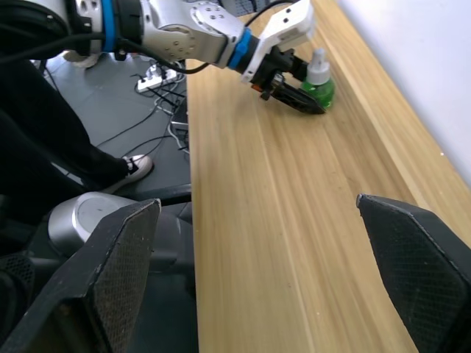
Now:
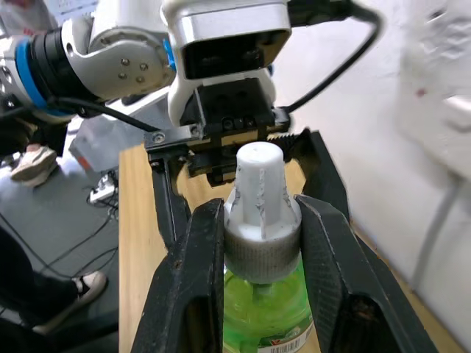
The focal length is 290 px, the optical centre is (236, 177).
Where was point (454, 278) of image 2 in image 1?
out of view
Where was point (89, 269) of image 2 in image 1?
[136, 153]
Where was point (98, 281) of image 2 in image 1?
[145, 163]
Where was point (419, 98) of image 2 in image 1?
out of view
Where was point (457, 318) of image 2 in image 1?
out of view
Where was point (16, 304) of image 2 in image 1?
[77, 170]
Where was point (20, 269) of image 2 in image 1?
[81, 140]
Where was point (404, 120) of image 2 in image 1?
out of view
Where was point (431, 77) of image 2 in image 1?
out of view
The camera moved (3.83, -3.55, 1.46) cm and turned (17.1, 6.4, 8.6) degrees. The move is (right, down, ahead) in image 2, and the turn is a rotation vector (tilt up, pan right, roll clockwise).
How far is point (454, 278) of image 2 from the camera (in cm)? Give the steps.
Same point in image 1: out of view, so can't triangulate
Estimated depth ~ 22.0 cm
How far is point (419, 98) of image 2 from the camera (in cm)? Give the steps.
Same point in image 1: out of view, so can't triangulate
Estimated depth ~ 16.4 cm
